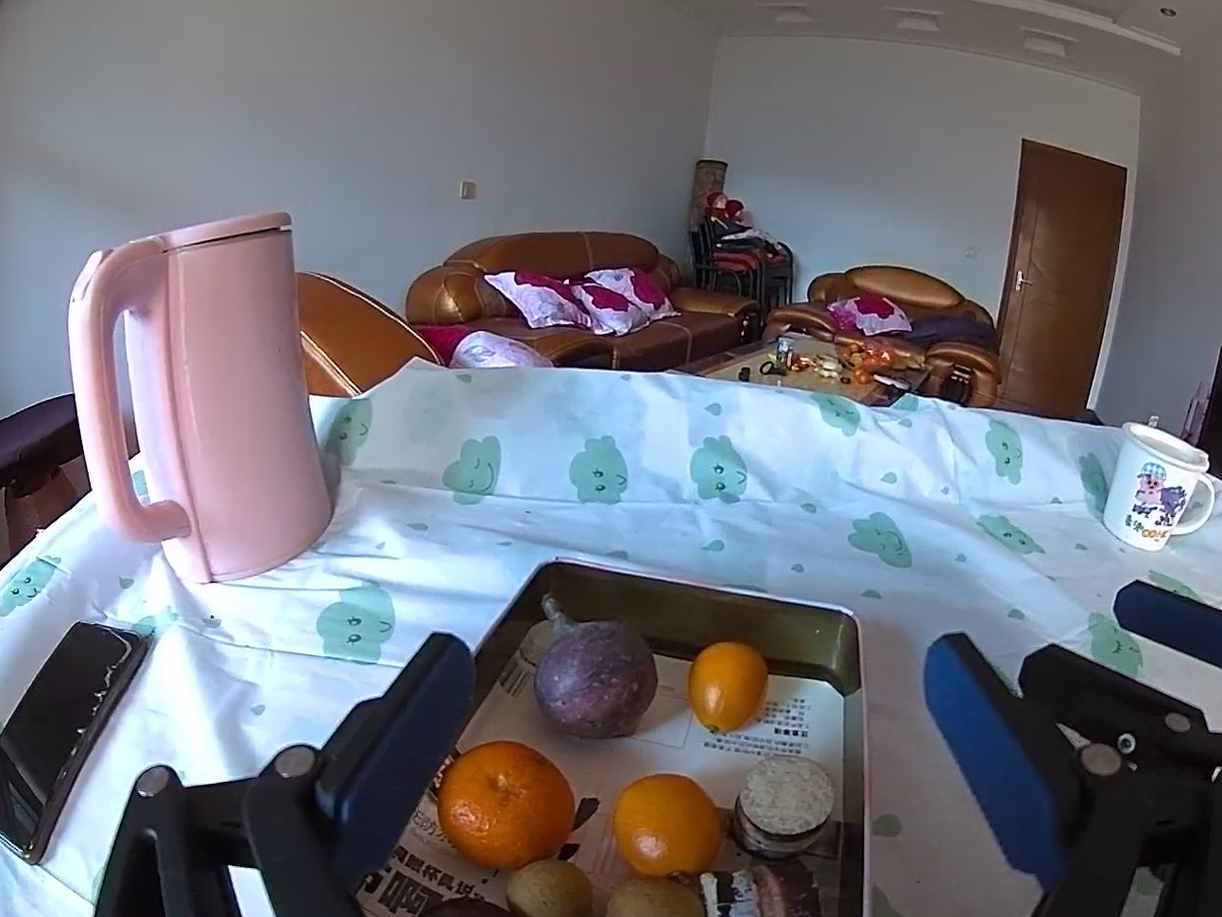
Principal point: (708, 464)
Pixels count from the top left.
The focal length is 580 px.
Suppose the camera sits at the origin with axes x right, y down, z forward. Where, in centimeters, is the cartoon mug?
(40.7, 1.3, 39.8)

